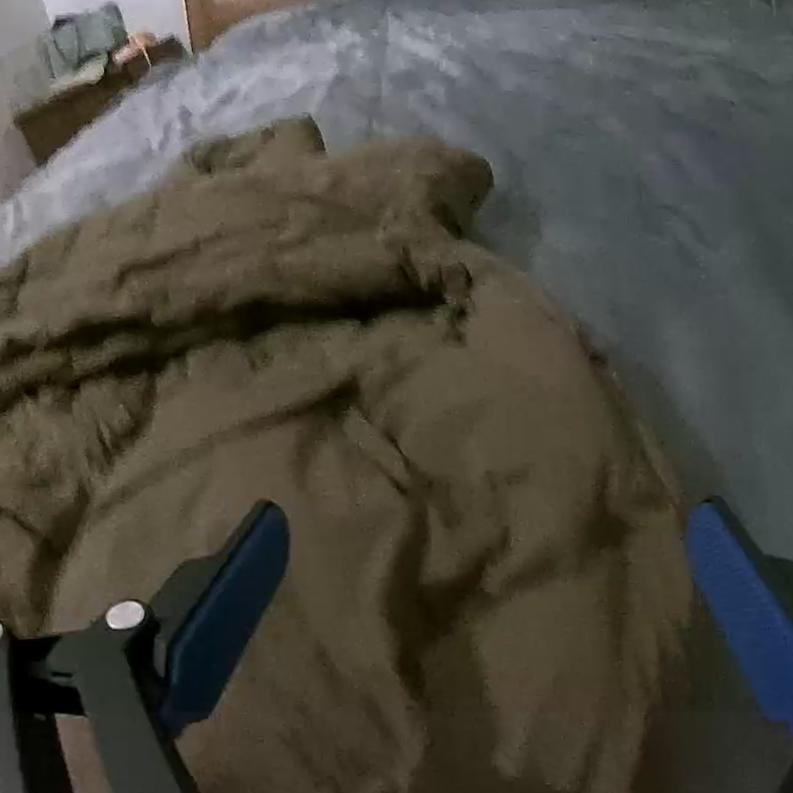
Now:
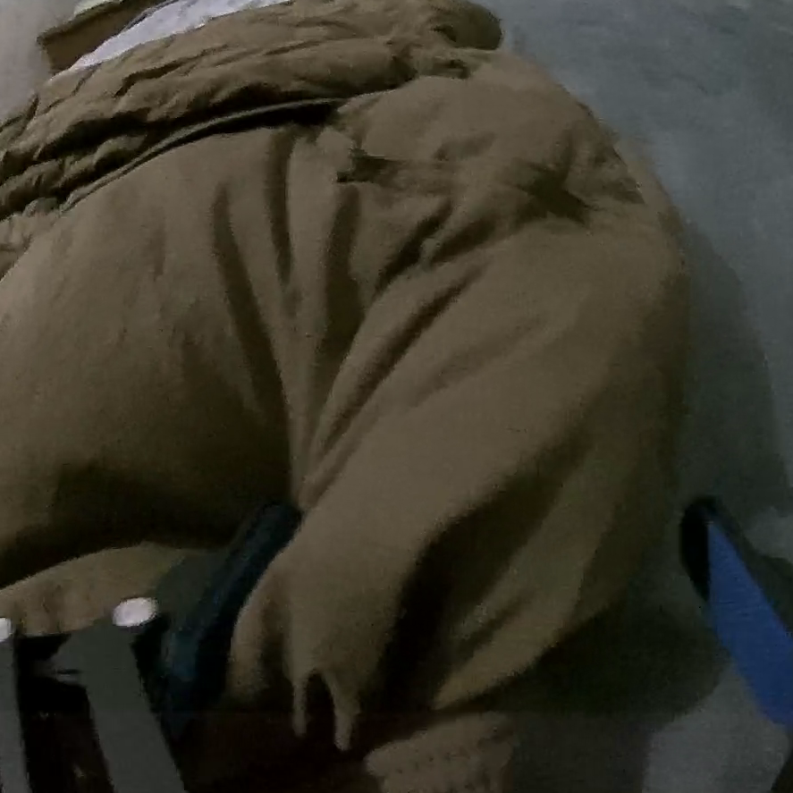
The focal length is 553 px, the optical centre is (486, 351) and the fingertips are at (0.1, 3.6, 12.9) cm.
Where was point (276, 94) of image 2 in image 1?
[283, 304]
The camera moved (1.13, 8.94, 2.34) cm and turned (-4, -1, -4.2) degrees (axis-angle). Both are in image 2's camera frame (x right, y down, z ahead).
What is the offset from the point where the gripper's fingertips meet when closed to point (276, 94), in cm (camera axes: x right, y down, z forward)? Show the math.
Match in image 1: (283, 304)
Lens distortion: too large to triangulate
Estimated depth: about 27.0 cm
Right of the camera: about -11.8 cm
Down from the camera: about -14.4 cm
From the fingertips = (right, down, depth) - fingertips = (-11.8, -14.4, 27.0) - (0.1, 3.6, 12.9) = (-11.9, -18.0, 14.1) cm
Would closing now pinch that exact spot? no
